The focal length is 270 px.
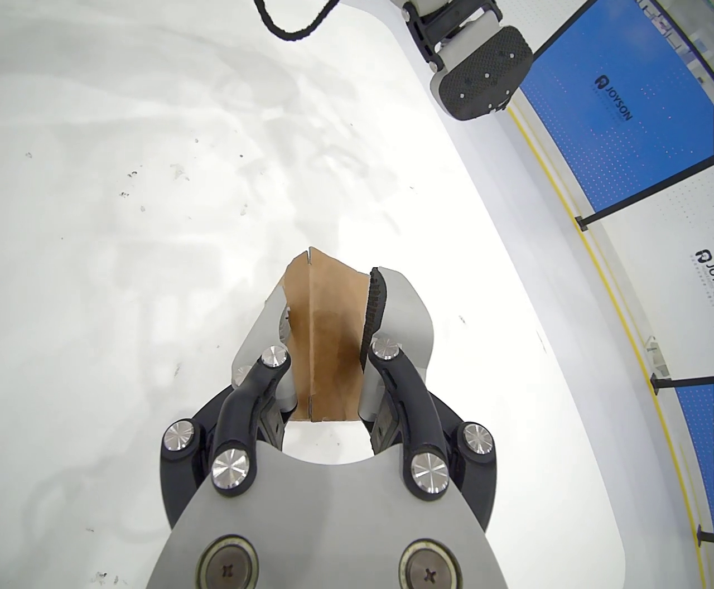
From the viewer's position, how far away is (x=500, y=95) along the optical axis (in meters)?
0.159

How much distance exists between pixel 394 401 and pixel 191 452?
0.053 meters

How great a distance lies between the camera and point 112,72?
0.773 feet

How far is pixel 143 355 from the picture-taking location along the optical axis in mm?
184

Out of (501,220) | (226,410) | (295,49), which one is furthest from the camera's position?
(501,220)

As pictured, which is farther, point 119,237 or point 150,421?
point 119,237

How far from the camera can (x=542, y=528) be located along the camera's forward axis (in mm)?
262

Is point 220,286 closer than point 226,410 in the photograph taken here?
No

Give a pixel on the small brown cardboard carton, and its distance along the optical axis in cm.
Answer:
(323,329), 11.8 cm

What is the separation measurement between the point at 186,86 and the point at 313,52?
0.199m

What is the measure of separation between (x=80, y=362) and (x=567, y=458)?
502 mm

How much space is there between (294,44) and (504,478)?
588 mm

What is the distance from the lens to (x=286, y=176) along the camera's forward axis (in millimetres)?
272

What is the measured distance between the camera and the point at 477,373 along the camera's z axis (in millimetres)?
290

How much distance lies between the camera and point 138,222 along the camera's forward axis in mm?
208

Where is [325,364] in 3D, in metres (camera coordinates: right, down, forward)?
(-0.005, 0.030, 0.114)

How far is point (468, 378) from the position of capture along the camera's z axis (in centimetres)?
28.3

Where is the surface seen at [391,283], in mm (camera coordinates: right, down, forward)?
(22, -4, 108)

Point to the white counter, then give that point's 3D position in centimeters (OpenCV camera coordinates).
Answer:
(138, 194), at (-15.8, -8.1, 21.3)
